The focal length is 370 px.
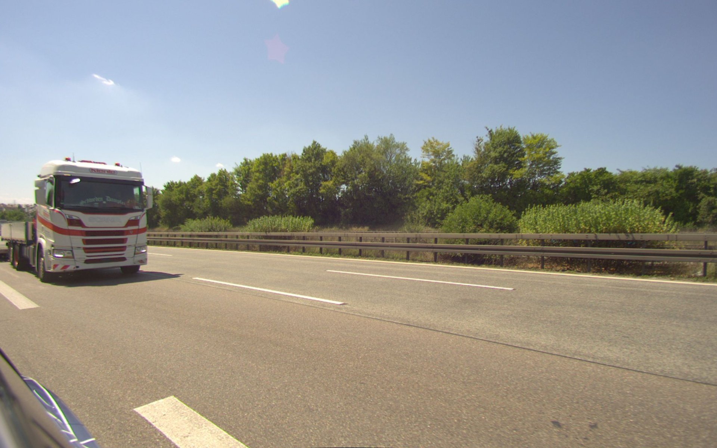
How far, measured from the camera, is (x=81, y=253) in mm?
12276

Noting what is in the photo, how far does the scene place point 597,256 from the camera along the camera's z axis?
11.0 m

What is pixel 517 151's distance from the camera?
3646 cm

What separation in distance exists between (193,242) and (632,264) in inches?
1021

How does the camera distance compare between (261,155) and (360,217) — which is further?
(261,155)

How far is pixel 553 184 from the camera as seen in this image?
112 feet

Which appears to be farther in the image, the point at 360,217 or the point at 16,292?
the point at 360,217

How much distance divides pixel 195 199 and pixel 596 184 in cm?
7048

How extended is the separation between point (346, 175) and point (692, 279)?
41973mm

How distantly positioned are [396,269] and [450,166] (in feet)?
103

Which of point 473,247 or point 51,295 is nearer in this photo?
point 51,295

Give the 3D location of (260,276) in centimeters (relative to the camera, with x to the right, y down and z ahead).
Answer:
(-281, 159, 1136)

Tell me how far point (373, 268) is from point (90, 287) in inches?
327

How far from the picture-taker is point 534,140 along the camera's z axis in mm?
36119

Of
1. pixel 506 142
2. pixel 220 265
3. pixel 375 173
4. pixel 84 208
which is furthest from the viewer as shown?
pixel 375 173

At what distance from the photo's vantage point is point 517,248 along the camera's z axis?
1248 cm

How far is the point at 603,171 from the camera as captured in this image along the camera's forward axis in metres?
31.4

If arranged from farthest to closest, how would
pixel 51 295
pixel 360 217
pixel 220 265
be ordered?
1. pixel 360 217
2. pixel 220 265
3. pixel 51 295

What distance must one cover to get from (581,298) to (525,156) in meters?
31.3

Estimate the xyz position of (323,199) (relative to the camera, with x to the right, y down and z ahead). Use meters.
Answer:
(-4.83, -3.66, 60.16)

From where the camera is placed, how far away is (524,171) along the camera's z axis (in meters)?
35.0

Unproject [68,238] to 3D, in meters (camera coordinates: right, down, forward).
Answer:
(-9.20, 0.51, 12.07)

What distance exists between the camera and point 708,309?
6180mm
